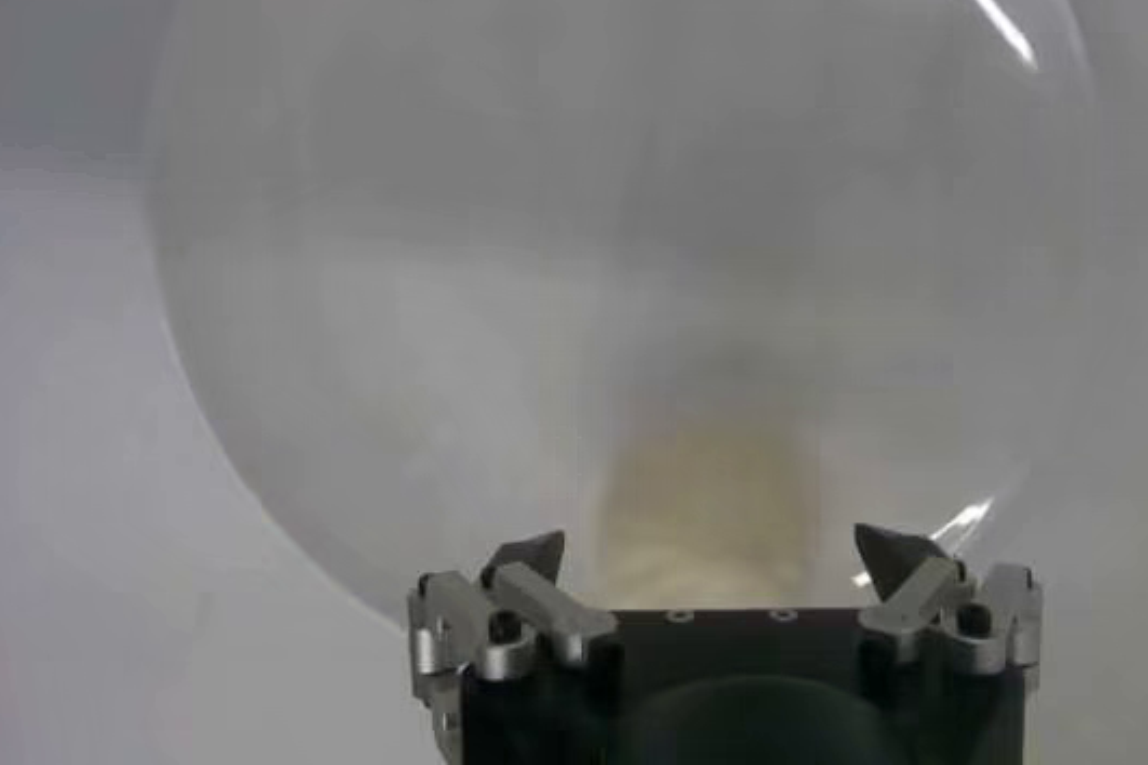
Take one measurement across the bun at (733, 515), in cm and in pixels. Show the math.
Real size ≈ 8.4 cm
Opposite edges: (599, 515), (818, 515)
Size in the image = 818 - 599 = 219 px
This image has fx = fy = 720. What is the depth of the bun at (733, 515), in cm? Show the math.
Distance from the camera = focal length × real size / size in the image = 720 × 8.4 / 219 = 27.6 cm
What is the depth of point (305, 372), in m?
0.232
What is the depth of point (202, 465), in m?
0.239
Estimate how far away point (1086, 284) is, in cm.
28.3
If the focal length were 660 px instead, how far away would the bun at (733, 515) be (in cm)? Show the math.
Distance from the camera = focal length × real size / size in the image = 660 × 8.4 / 219 = 25.3 cm
